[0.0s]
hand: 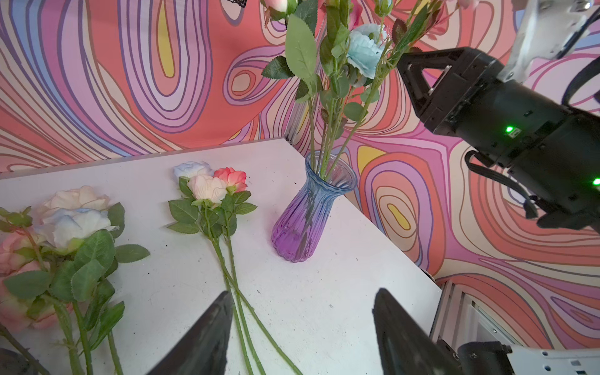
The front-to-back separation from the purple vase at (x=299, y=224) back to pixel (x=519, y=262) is 9.6 centimeters.
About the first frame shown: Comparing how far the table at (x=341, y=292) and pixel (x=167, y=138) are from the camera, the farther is pixel (x=167, y=138).
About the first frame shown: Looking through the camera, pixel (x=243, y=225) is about 48.6 centimeters away.
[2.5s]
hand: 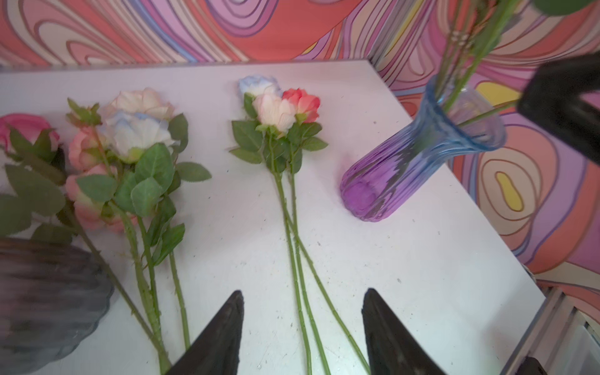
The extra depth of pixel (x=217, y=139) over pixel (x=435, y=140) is 14.4 centimeters.
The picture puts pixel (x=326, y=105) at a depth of 50.8 centimeters.
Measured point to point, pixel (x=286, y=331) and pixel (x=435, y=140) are 28.4 centimeters apart.
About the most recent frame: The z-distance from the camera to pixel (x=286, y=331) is 27.5 centimeters.
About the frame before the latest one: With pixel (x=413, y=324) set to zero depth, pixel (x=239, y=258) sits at 35.5 centimeters.
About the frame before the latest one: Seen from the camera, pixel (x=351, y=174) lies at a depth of 38.6 centimeters.
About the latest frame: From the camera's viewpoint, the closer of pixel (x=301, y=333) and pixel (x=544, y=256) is pixel (x=301, y=333).
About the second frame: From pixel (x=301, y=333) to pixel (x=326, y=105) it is 43.4 centimeters.
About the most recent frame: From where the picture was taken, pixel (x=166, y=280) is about 26.1 centimeters away.
